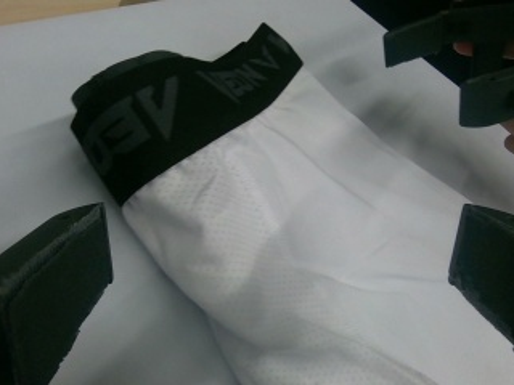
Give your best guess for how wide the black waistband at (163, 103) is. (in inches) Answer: Around 1.6 in across.
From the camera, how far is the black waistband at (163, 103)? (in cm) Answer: That's 12.4 cm.
